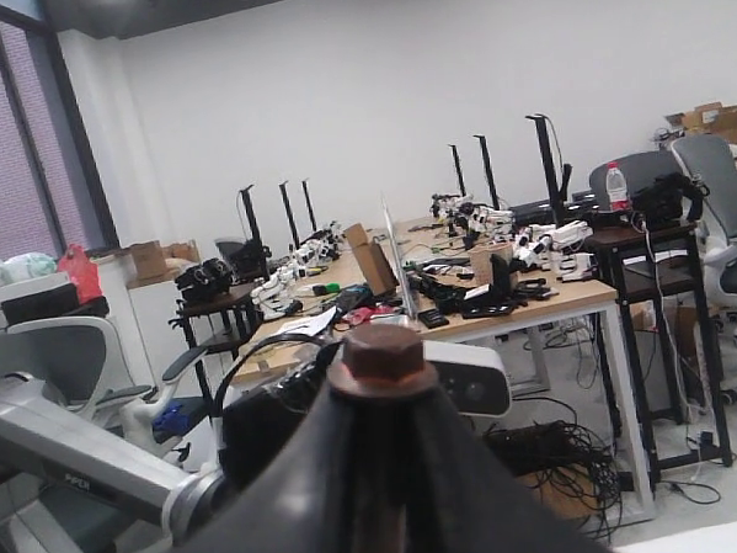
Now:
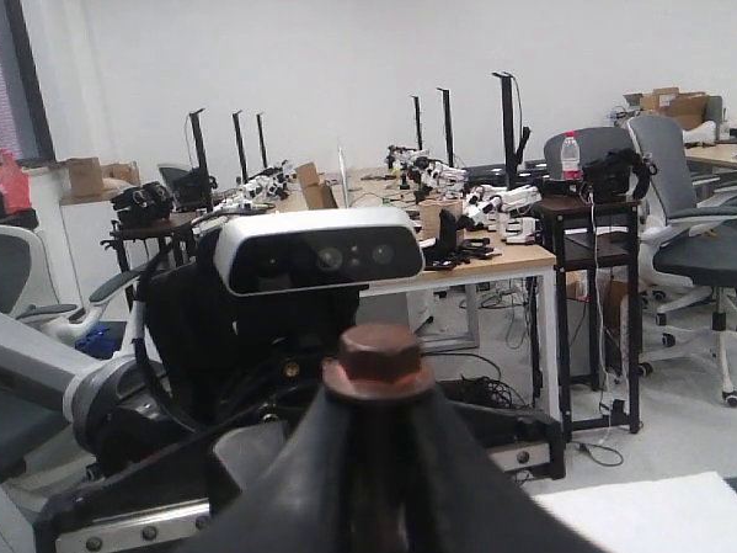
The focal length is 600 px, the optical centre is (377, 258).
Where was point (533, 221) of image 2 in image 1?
[587, 255]
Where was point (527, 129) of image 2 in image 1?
[568, 166]
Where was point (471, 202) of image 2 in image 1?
[521, 244]
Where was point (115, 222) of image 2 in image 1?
[180, 301]
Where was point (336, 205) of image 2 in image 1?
[387, 261]
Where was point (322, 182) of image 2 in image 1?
[371, 240]
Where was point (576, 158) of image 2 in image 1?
[623, 187]
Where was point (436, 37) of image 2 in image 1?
[466, 86]
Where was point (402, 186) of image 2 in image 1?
[450, 234]
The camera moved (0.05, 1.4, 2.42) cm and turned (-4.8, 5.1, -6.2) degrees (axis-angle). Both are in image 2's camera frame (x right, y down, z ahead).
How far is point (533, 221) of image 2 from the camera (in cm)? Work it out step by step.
Same point in image 1: (587, 255)
Lens distortion: small
With the camera's turn undone = (587, 255) rotated by (4.8, -5.1, 6.2) degrees = (531, 225)
Parallax in y = 225 − 221 = 4 px, too small to triangulate
Depth by eye ≈ 200.3 cm
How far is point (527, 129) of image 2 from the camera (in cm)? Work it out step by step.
Same point in image 1: (568, 166)
Lens distortion: small
With the camera's turn undone = (568, 166) rotated by (4.8, -5.1, 6.2) degrees = (524, 135)
Parallax in y = 135 − 129 = 6 px, too small to triangulate
Depth by eye ≈ 204.7 cm
